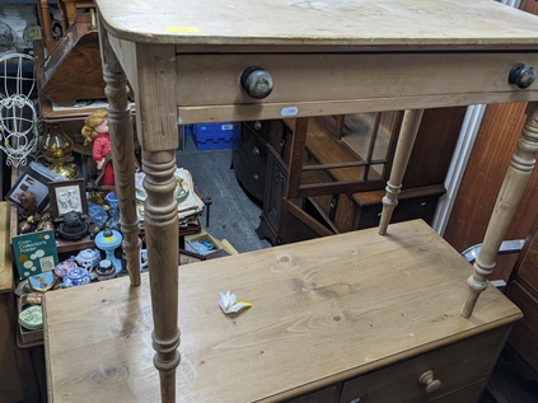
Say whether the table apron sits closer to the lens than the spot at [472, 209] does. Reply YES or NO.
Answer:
YES
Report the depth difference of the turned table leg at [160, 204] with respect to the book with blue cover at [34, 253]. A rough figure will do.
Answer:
-3 ft
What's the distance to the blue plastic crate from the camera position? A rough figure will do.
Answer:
14 ft
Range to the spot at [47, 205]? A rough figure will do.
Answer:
9 ft
